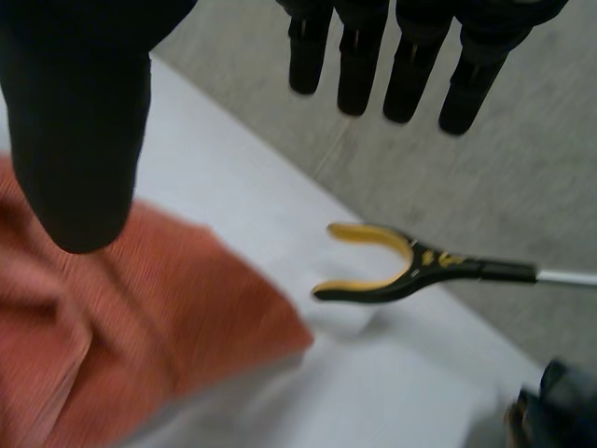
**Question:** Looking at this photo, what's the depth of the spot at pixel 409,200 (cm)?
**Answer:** Maybe 67.1 cm.

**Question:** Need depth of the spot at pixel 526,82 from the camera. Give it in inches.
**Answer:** About 21.7 in.

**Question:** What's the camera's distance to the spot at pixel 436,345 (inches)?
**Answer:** 19.4 in or so.

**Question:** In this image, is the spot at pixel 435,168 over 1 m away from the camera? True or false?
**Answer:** False.

